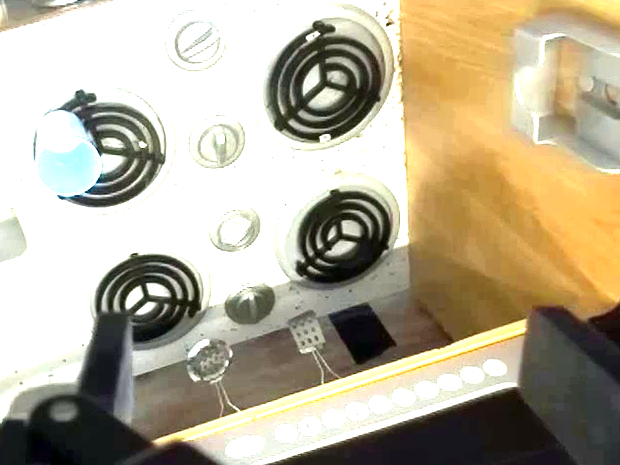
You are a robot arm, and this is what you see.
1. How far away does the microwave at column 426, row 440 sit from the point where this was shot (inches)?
18.4
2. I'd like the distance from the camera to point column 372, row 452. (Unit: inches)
18.2
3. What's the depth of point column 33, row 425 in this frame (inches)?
4.1
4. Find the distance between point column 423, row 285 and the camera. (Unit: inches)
30.1
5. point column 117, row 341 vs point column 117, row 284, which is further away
point column 117, row 284
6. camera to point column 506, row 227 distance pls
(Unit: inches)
22.8
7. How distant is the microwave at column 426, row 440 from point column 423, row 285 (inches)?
12.1
